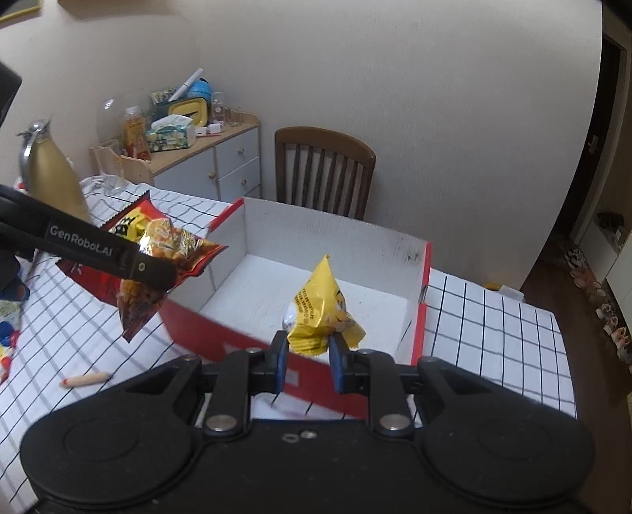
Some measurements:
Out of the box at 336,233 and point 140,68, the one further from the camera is point 140,68.
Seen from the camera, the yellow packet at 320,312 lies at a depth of 14.2 cm.
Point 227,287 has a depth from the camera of 42.9 cm.
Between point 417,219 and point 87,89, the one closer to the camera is point 87,89.
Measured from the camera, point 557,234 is 204.7 cm away.
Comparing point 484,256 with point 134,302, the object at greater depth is point 484,256.
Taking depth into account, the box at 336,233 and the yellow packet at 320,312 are 27.4 cm apart.
